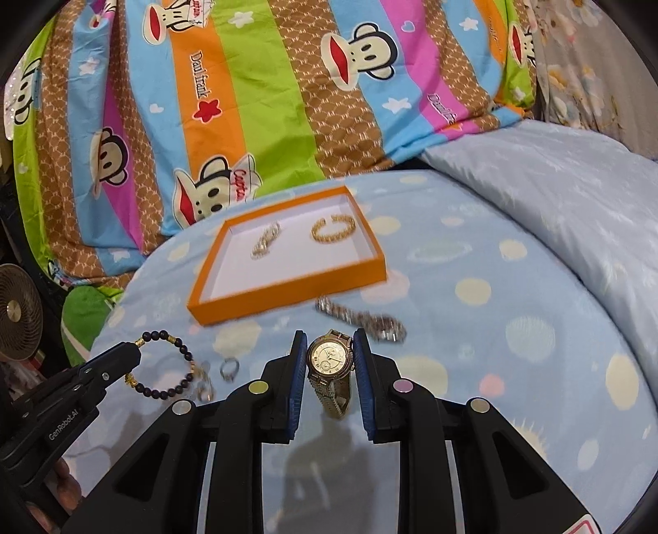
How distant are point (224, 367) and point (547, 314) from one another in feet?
0.97

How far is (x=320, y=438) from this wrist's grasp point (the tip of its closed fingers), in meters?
0.07

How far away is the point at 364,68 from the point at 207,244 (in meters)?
0.53

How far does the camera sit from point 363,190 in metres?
0.43

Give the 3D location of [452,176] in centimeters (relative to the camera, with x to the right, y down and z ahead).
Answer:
(21.5, -17.6, 39.0)

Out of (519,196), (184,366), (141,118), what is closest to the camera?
(184,366)

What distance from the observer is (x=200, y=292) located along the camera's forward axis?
267 mm

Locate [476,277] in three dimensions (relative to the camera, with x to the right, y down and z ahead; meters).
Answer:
(0.140, 0.001, 0.217)

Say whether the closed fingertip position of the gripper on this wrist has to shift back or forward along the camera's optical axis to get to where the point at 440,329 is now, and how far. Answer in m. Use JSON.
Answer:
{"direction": "forward", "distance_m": 0.059}

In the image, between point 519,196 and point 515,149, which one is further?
point 515,149

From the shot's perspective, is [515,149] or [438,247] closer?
[438,247]

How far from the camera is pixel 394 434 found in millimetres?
64

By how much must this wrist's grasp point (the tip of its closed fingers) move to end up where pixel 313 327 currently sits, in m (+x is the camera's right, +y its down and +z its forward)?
(-0.016, 0.009, 0.092)

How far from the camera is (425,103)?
18.66 inches

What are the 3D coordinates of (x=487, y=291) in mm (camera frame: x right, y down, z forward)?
(143, 14, 201)

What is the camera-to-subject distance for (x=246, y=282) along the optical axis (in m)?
0.30

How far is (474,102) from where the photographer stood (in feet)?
1.50

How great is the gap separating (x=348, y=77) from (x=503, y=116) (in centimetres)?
45.1

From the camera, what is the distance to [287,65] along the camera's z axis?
0.44 meters

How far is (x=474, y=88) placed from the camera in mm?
464

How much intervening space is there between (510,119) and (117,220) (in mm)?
1139

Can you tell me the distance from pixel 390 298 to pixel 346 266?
5.0cm

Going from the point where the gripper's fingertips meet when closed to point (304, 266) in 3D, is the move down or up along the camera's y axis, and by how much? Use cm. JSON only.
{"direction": "up", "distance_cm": 4.8}

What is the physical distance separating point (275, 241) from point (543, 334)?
0.34m

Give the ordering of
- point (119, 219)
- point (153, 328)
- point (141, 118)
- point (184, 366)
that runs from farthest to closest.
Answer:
1. point (119, 219)
2. point (141, 118)
3. point (153, 328)
4. point (184, 366)

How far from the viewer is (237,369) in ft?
0.67
